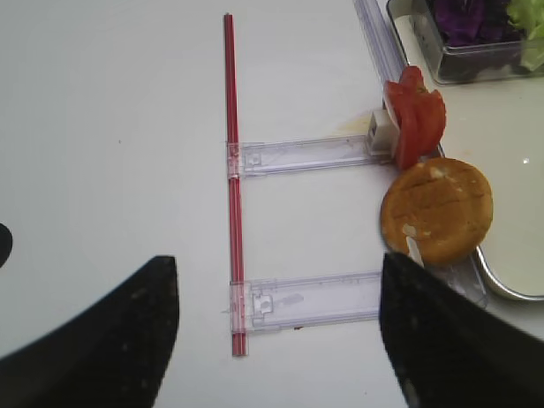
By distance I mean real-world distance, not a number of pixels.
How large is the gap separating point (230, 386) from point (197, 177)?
0.18 m

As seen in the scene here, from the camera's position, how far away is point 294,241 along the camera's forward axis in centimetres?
36.3

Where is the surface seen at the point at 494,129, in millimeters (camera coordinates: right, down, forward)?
(213, -71, 410)

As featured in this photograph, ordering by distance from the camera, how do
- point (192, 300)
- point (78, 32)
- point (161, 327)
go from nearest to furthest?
point (161, 327), point (192, 300), point (78, 32)

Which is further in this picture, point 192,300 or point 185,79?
point 185,79

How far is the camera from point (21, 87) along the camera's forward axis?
0.48m

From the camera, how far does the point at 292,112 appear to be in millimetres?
438

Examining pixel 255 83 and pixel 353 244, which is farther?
pixel 255 83

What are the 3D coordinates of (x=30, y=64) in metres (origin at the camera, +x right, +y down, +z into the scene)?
(-0.278, -0.160, 0.499)

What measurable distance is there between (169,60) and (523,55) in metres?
0.37

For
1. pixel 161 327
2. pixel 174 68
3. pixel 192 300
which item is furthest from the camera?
pixel 174 68

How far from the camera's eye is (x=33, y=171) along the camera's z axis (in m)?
0.42

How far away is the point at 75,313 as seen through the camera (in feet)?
1.13

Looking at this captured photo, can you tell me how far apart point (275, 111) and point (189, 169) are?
0.11 metres

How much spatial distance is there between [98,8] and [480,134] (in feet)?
1.57

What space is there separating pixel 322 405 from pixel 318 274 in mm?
93

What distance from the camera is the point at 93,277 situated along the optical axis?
35.8 cm

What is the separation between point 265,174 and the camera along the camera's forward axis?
40.0cm

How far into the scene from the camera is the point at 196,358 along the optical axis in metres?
0.32

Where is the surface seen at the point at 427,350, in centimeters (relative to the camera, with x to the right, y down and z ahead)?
(3.2, 3.0, 8.9)

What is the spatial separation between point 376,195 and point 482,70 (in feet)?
0.59

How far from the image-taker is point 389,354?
0.11m

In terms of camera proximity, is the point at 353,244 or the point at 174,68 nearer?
the point at 353,244
